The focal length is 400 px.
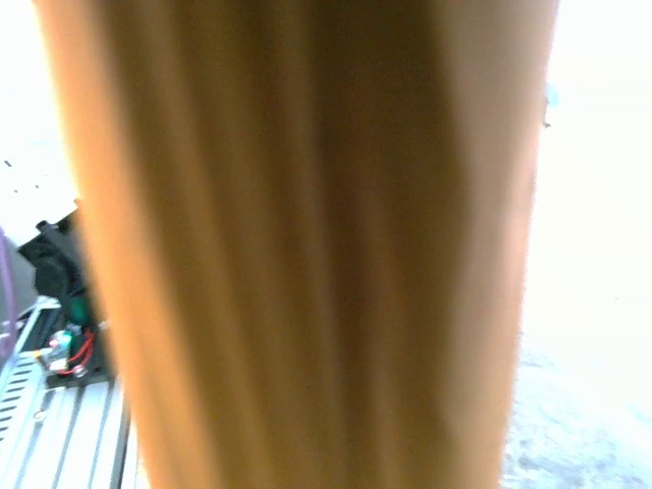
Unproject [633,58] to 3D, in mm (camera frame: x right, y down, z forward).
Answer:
(462, -284, 601)

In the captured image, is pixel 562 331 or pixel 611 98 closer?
pixel 562 331

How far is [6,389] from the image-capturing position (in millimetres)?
416

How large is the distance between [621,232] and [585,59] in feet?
0.991

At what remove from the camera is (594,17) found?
651mm

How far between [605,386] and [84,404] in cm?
55.7

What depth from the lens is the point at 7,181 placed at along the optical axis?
37.9 centimetres

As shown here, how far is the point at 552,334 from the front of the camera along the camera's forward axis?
49.3 cm

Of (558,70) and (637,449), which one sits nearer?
(637,449)

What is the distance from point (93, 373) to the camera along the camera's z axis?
0.426m

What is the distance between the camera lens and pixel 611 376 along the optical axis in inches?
17.52

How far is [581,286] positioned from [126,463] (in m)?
0.599

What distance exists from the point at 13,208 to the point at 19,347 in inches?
7.19

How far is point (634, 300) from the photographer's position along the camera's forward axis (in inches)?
21.50

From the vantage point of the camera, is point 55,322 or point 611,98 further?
point 611,98

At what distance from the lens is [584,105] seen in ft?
2.261

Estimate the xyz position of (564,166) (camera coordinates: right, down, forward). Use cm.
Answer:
(44.3, -14.8, 74.6)
